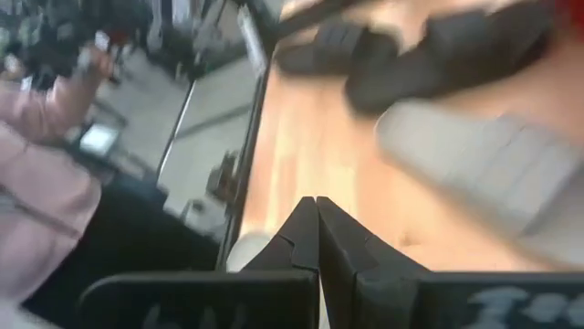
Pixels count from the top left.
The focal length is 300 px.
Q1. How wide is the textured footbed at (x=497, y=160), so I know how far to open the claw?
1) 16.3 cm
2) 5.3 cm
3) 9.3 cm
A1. 3)

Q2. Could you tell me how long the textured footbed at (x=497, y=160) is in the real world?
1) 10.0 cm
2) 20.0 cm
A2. 2)

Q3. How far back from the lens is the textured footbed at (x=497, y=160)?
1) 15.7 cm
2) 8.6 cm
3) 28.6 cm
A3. 3)

